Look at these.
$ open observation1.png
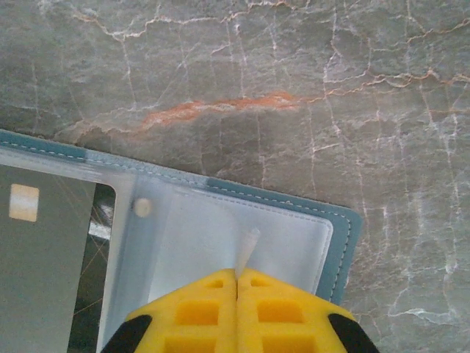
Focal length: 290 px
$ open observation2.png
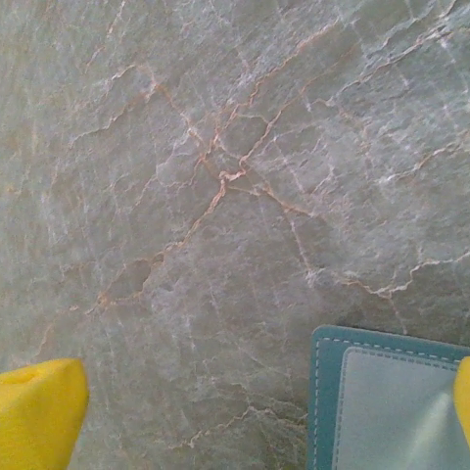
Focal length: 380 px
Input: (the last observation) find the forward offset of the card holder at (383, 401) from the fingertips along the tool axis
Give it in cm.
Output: 0.8 centimetres
